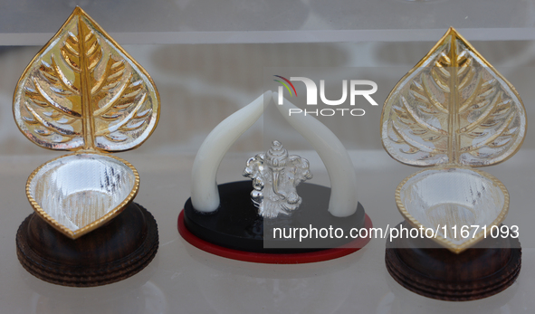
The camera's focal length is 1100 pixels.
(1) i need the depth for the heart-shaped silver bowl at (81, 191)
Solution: 492 mm
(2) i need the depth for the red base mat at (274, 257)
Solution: 478 mm
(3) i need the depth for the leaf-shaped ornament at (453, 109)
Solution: 473 mm
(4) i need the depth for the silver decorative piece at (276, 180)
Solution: 487 mm
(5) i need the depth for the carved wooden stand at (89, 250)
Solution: 460 mm
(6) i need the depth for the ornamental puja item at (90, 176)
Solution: 494 mm
